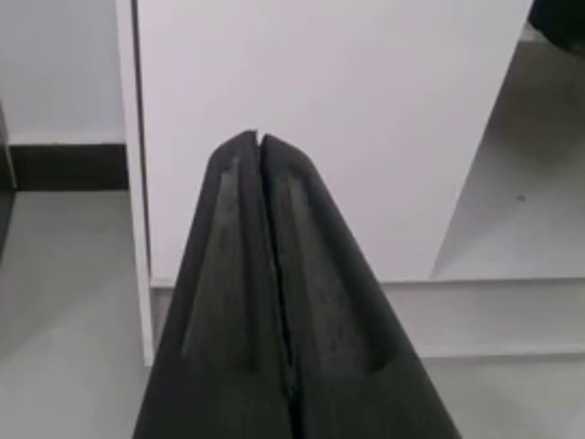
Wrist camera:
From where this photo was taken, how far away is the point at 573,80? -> 78.0 cm
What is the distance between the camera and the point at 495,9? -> 41.6 cm
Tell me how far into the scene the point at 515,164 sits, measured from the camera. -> 70.4 cm
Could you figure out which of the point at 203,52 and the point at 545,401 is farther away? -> the point at 545,401
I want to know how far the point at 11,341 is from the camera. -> 65.8 cm
